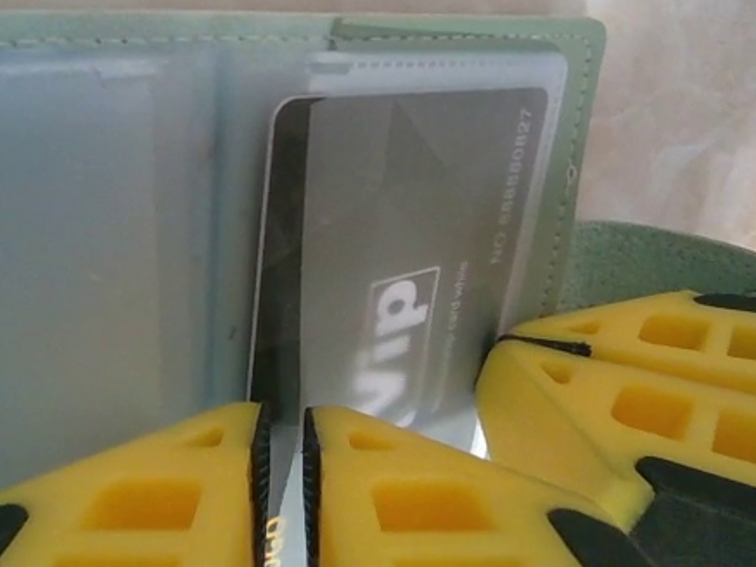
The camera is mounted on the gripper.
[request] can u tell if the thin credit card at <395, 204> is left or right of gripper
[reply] Looks like right.
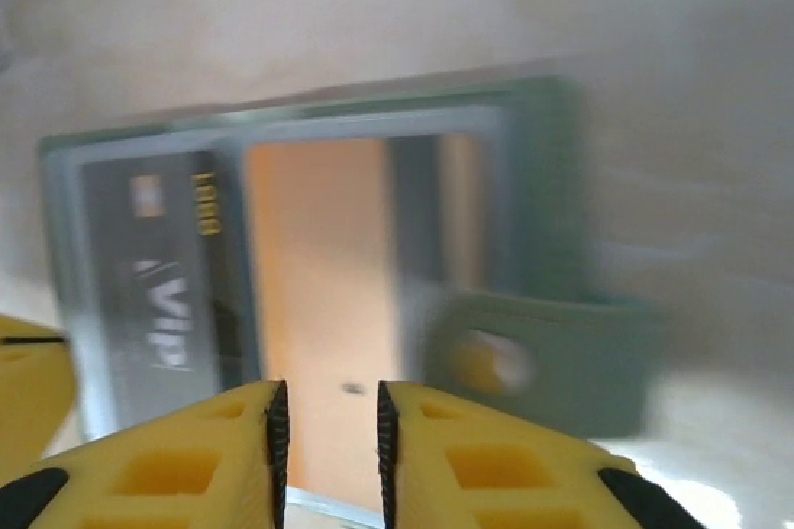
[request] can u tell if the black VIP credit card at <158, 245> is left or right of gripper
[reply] Looks like left.
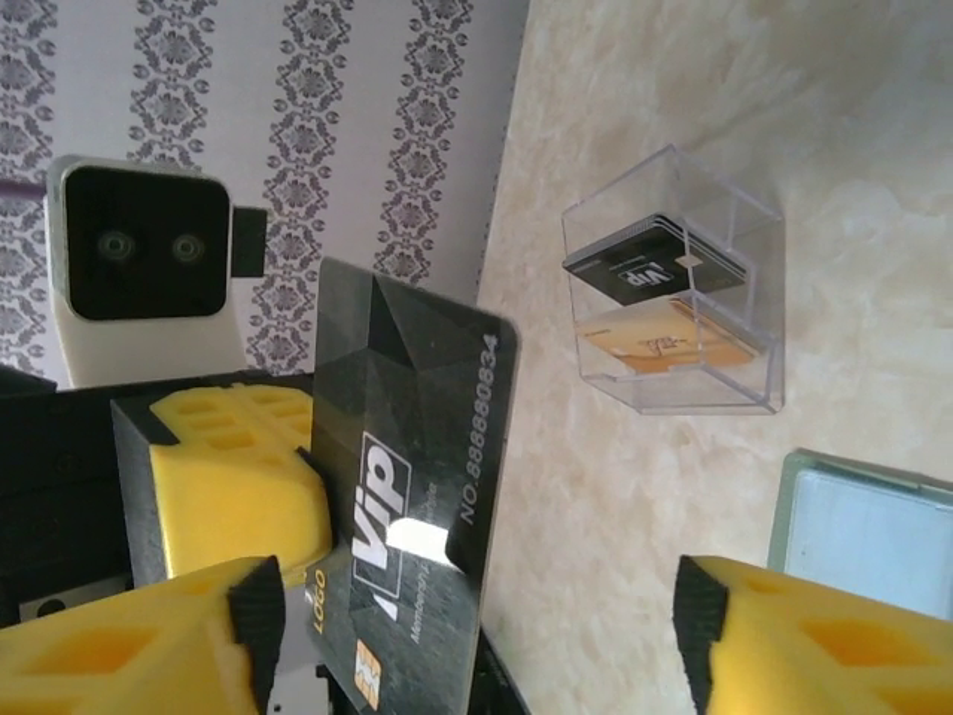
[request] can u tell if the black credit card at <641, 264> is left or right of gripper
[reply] Looks like right.
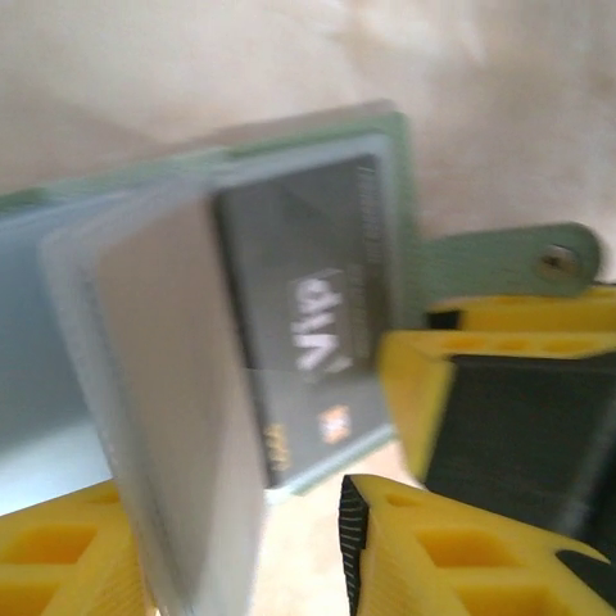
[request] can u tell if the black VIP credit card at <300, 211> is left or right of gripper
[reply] Looks like right.
